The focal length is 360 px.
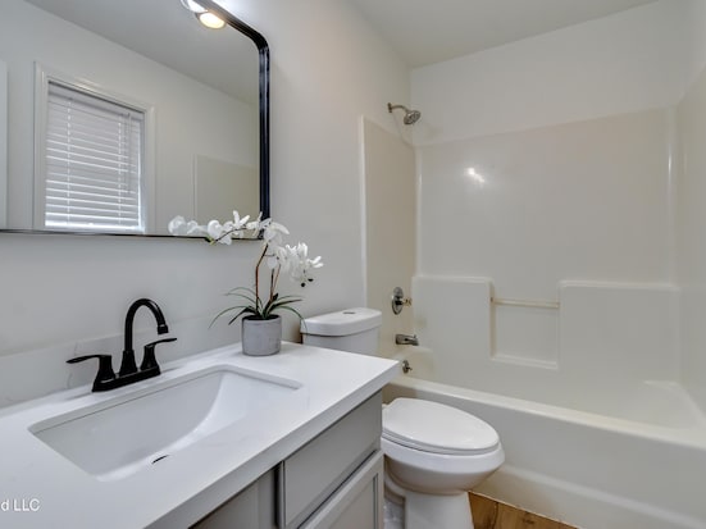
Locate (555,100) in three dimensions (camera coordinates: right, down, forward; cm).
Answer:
(116, -94, 210)

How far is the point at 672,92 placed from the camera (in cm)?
184

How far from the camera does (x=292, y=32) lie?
142 cm

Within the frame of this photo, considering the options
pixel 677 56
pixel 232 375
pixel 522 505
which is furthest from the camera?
pixel 677 56

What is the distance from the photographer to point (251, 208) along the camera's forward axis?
3.98 feet

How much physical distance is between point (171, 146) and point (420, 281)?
1807mm

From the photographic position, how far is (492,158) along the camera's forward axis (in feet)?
7.40

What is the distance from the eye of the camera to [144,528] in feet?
1.21

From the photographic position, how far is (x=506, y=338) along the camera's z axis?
2.20 metres

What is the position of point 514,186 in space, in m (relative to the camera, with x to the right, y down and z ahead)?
(0.97, -0.47, 2.20)

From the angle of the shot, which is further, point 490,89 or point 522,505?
point 490,89

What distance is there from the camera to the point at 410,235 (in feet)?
7.98

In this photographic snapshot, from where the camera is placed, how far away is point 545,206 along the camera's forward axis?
213 cm

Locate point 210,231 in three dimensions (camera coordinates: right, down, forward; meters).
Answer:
(-0.40, -0.09, 1.00)

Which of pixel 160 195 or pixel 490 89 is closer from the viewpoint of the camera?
pixel 160 195

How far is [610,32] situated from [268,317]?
2.32 metres

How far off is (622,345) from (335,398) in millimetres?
1854

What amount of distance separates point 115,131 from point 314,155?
2.68 ft

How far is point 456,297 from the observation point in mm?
2313

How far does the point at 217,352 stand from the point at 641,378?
80.1 inches

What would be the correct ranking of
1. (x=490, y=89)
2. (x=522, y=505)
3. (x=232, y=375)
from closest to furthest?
(x=232, y=375)
(x=522, y=505)
(x=490, y=89)

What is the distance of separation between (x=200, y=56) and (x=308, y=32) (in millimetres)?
619

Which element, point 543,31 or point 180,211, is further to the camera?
point 543,31
